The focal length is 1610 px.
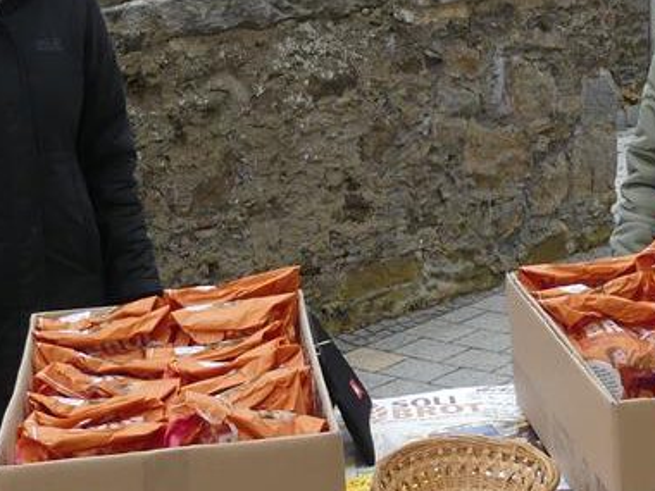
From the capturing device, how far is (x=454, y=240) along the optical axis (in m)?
7.25

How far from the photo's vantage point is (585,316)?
2.62 metres

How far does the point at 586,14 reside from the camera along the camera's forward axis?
7625 millimetres

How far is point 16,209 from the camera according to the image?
3.07 meters

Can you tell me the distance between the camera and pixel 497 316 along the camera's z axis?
714cm

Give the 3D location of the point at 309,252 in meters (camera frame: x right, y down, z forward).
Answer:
(-0.07, 0.03, 6.55)

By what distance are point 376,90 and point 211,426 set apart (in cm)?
453

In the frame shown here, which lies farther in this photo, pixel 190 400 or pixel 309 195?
pixel 309 195

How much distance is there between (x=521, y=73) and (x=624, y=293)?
4.69 m

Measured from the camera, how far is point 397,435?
2977mm

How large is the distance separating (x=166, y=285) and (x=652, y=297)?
3.42 metres

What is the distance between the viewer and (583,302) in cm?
263

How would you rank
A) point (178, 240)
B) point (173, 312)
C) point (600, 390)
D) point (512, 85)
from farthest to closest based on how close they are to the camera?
1. point (512, 85)
2. point (178, 240)
3. point (173, 312)
4. point (600, 390)

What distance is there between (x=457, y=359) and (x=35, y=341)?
394 cm

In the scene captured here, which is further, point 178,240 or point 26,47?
point 178,240

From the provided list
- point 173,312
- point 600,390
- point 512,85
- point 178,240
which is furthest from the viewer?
point 512,85

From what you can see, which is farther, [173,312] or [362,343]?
[362,343]

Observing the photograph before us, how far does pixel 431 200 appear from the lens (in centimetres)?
708

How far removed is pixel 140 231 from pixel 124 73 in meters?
2.30

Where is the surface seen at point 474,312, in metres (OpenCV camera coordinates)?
(0.66, 0.30, 7.17)

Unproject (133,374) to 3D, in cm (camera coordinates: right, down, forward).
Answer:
(-30, 20, 250)

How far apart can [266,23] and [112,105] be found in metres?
2.88

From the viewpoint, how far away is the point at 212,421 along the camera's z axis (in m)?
2.25
